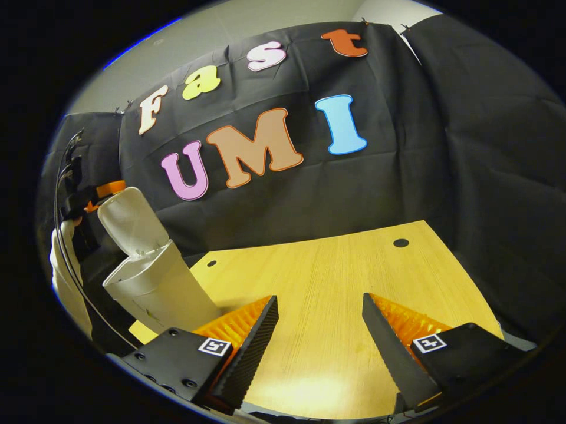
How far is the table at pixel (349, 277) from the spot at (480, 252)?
Looks like 30.5 in.
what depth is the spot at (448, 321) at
Roughly 8.2 in.
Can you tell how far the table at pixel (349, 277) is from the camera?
19.0 in from the camera.
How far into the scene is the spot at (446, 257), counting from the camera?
Maybe 15.4 in.
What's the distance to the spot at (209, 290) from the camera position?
24.6 in.
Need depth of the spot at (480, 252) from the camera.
About 21.6 in.
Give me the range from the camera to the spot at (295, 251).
It's 29.2 in away.
